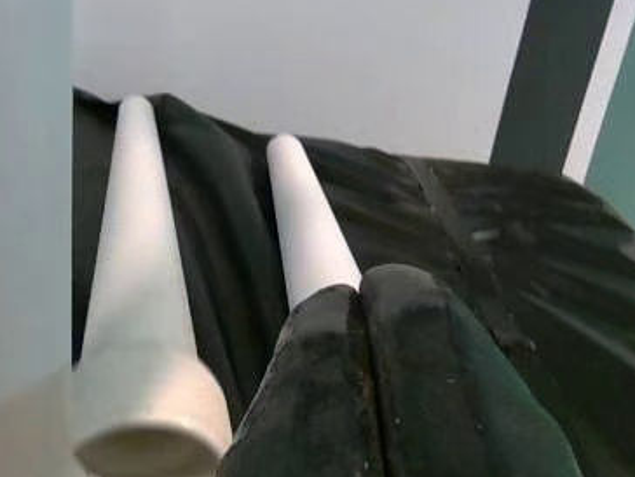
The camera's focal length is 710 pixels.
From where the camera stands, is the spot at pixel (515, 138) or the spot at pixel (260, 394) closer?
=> spot at pixel (260, 394)
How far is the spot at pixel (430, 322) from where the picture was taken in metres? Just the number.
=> 0.073
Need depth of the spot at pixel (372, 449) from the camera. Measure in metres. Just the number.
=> 0.063
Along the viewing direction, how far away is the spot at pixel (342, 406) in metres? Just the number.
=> 0.065
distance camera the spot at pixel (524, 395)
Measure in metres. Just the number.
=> 0.068
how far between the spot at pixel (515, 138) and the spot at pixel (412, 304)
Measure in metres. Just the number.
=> 0.623
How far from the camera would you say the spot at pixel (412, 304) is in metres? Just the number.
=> 0.077
